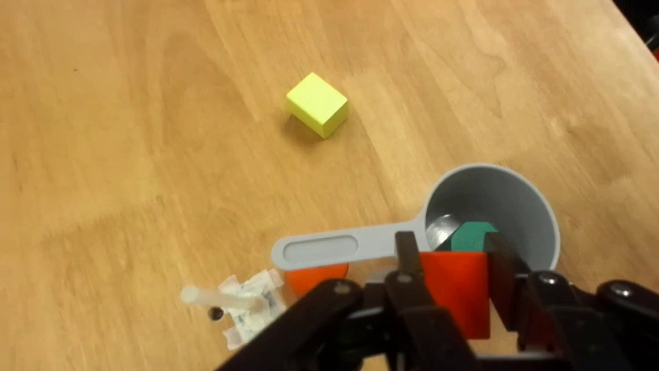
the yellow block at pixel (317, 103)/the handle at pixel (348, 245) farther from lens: the yellow block
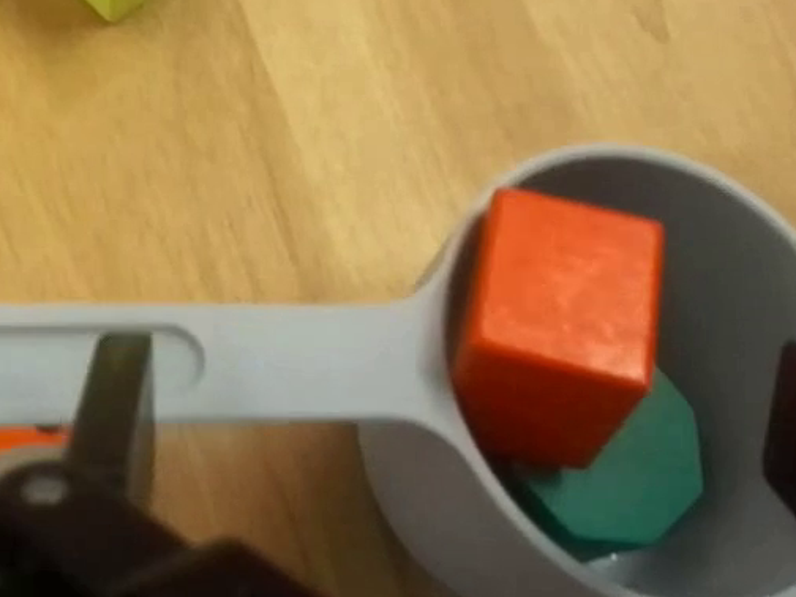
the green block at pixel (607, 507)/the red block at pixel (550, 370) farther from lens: the green block
